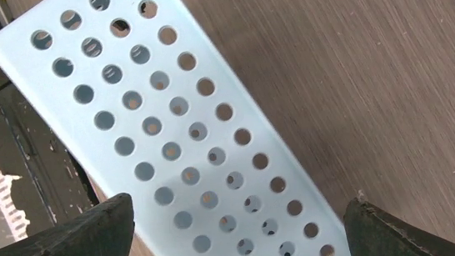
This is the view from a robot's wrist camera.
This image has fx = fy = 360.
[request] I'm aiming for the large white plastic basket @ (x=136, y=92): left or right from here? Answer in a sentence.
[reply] Aligning the TCP with the large white plastic basket @ (x=136, y=92) requires a shift to the left.
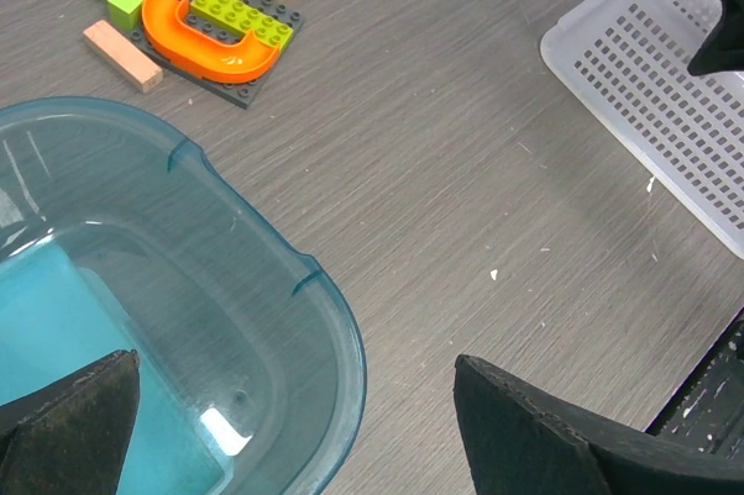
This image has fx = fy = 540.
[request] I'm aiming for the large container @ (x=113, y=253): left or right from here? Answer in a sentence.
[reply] Aligning the TCP with the large container @ (x=113, y=253) requires a shift to the left.
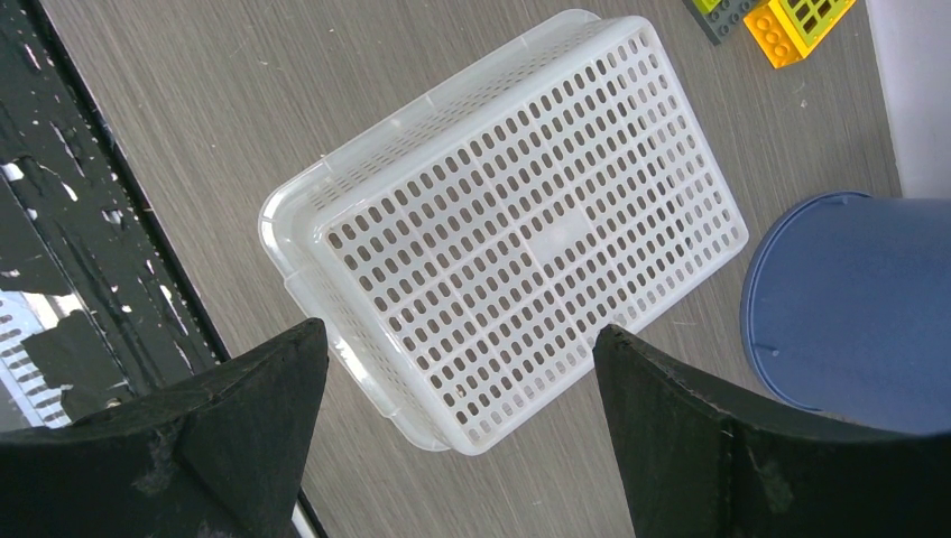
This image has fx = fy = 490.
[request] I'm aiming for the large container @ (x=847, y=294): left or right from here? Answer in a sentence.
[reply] Aligning the TCP with the large container @ (x=847, y=294) requires a shift to the right.
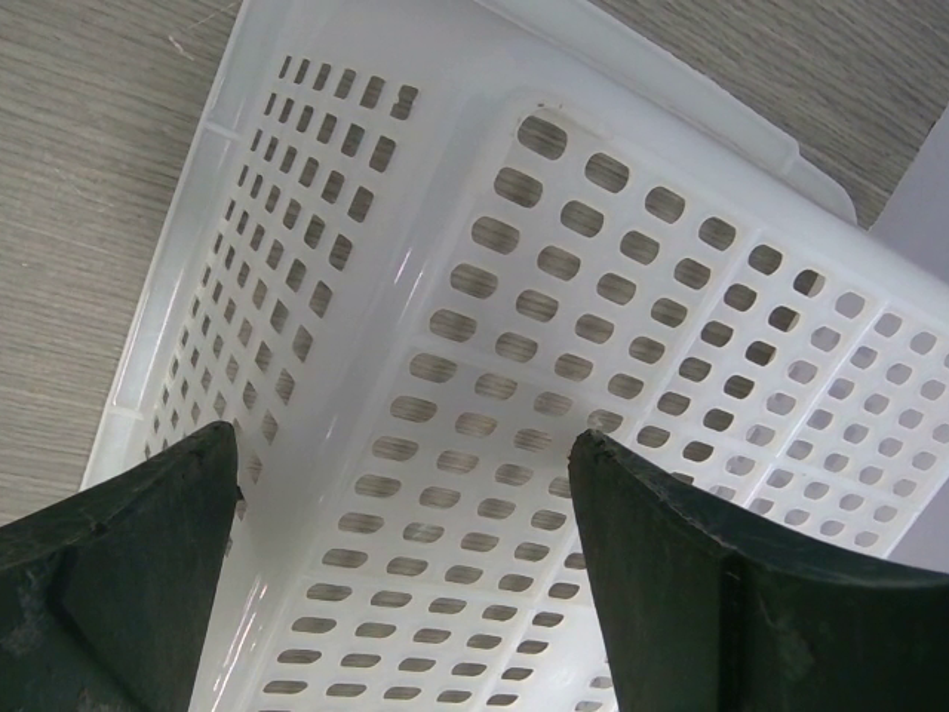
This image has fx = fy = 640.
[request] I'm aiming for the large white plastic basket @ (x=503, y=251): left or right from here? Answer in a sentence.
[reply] Aligning the TCP with the large white plastic basket @ (x=503, y=251) requires a shift to the right.
